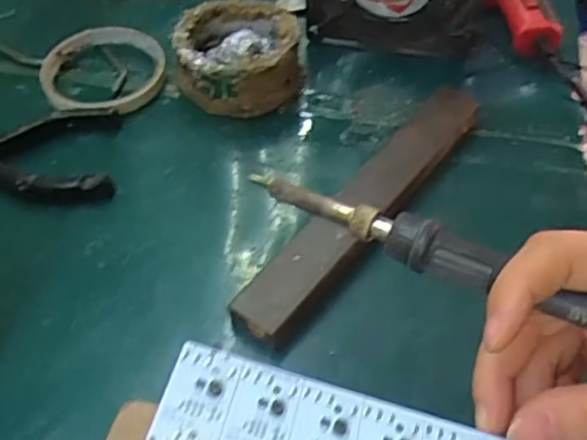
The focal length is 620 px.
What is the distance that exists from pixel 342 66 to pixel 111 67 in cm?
16.7

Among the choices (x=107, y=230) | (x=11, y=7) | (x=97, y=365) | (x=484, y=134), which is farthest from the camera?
(x=11, y=7)

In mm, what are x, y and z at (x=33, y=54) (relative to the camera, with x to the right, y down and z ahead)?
(-195, -124, 470)

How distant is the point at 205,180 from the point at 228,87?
6.5 centimetres

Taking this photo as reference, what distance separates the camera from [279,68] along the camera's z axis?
405 mm

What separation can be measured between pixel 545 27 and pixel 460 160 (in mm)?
132

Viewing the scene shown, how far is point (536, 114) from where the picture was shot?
405 millimetres

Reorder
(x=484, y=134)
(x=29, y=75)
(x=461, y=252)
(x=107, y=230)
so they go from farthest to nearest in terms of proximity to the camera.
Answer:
(x=29, y=75), (x=484, y=134), (x=107, y=230), (x=461, y=252)

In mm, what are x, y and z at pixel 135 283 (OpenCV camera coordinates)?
(-85, 34, 333)

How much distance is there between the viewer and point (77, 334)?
0.31 meters

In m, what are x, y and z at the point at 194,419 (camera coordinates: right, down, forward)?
(-0.031, 0.063, 0.194)

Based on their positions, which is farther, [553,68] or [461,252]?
[553,68]

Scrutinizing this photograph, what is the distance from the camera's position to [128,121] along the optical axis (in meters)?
0.41

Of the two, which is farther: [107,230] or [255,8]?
[255,8]

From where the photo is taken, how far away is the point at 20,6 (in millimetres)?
503

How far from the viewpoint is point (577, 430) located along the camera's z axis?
19.7 cm

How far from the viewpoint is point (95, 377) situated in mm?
298

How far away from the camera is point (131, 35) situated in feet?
1.51

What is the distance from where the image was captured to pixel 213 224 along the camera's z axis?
35.9 cm

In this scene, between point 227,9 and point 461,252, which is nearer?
point 461,252

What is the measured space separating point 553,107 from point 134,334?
301mm

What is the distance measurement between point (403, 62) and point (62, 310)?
0.29 metres

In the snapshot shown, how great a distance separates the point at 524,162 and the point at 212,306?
0.688ft
